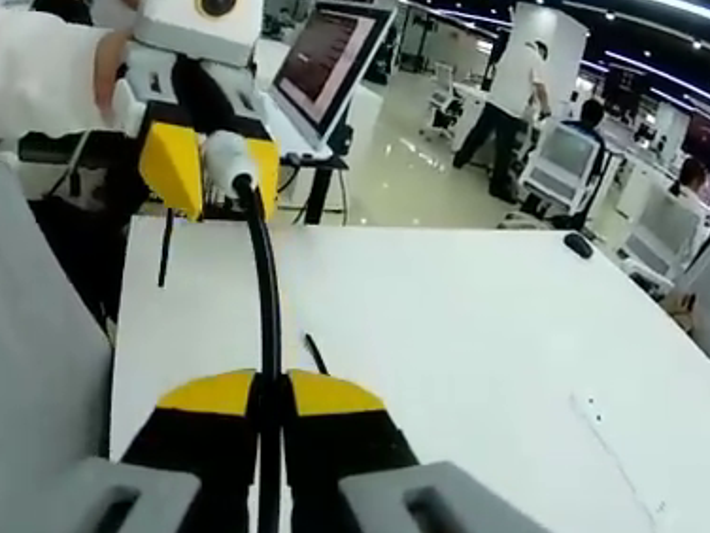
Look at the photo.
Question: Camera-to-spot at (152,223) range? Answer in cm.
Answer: The camera sees the spot at (152,223) at a depth of 55.8 centimetres.

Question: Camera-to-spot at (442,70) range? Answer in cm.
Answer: The camera sees the spot at (442,70) at a depth of 437.7 centimetres.

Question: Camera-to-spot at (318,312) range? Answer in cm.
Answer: The camera sees the spot at (318,312) at a depth of 52.3 centimetres.

